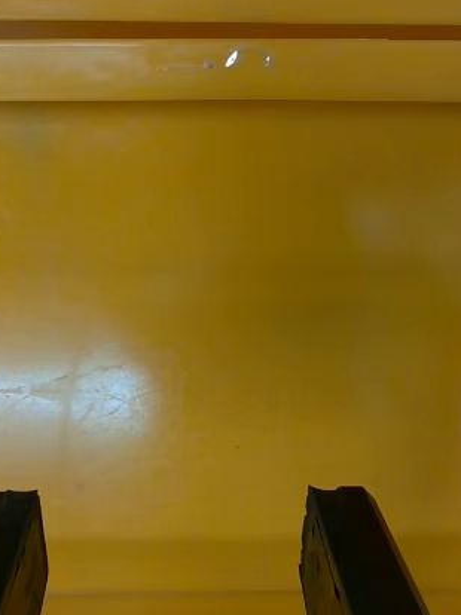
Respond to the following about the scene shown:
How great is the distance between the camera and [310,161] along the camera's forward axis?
0.708 feet

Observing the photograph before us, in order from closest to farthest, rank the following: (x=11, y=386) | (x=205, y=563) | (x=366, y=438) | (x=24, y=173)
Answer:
(x=24, y=173) < (x=11, y=386) < (x=366, y=438) < (x=205, y=563)

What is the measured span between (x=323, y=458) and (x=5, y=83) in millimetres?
220

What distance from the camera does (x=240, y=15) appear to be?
0.133 metres

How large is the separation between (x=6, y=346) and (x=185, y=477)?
0.105 m

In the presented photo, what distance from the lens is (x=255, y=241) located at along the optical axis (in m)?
0.230

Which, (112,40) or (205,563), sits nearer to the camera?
(112,40)

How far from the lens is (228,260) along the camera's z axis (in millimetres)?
233

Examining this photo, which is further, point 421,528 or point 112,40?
point 421,528

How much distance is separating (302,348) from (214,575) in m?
0.141

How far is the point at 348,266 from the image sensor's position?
239 mm

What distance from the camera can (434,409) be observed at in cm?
27.8

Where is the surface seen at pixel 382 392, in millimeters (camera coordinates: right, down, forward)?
(67, 37, 271)

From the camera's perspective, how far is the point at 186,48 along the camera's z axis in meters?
0.134

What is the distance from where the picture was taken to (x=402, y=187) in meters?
0.225

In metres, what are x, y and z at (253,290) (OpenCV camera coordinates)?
(0.009, -0.007, 0.240)

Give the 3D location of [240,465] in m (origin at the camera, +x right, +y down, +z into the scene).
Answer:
(0.004, 0.073, 0.285)

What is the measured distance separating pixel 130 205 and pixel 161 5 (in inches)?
3.75

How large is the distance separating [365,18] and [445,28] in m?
0.020

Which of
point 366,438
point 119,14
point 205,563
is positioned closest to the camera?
point 119,14

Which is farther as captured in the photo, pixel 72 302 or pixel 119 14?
pixel 72 302

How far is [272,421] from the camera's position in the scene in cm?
27.4

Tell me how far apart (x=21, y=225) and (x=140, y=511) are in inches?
6.08
